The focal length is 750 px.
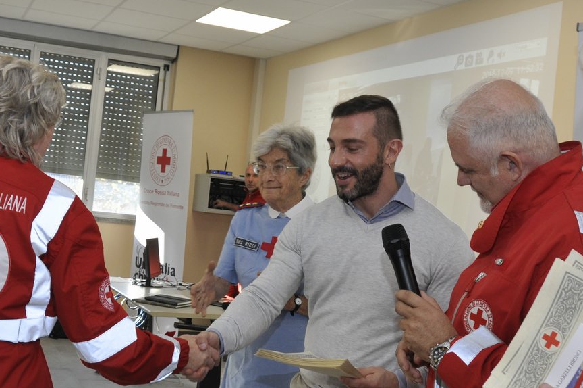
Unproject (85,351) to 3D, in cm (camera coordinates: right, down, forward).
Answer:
(-48, 36, 169)

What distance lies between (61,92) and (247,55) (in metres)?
7.50

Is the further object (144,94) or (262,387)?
(144,94)

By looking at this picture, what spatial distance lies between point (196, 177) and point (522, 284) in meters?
7.59

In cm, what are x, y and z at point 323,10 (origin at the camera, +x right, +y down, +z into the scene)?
(27, -159, 669)

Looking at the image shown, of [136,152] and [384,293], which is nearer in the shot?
[384,293]

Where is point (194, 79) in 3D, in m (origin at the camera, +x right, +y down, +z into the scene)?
(-1.16, -1.35, 8.97)

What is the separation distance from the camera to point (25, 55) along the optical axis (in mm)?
8246

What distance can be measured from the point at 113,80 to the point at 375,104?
272 inches

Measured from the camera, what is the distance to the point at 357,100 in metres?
2.45

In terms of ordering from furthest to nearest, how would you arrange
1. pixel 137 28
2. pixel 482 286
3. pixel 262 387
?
1. pixel 137 28
2. pixel 262 387
3. pixel 482 286

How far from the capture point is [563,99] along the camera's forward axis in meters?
5.04

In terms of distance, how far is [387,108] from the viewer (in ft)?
7.97

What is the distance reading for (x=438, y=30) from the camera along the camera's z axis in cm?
626

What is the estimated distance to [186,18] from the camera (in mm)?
7478

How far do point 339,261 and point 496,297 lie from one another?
0.88 m

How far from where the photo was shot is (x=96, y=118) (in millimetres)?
8724

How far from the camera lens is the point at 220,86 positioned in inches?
359

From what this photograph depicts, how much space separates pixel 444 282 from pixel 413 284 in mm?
587

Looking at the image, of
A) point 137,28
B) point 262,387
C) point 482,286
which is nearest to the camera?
point 482,286

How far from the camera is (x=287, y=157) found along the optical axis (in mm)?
3139

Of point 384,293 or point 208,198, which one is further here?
point 208,198

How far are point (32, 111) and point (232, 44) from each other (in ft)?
22.9
